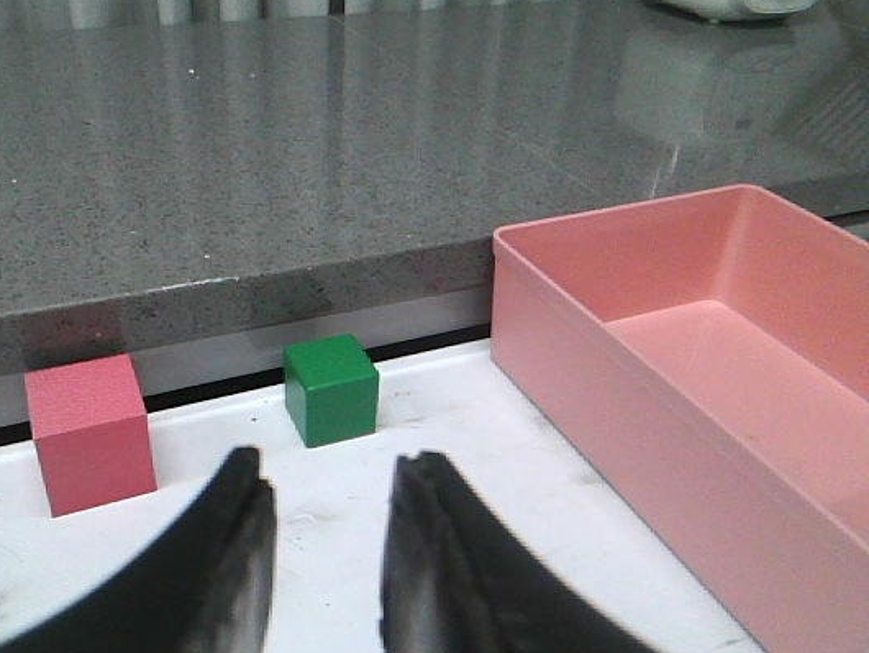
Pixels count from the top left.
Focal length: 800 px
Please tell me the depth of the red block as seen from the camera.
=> roughly 45.1cm
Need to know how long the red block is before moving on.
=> roughly 8.2cm
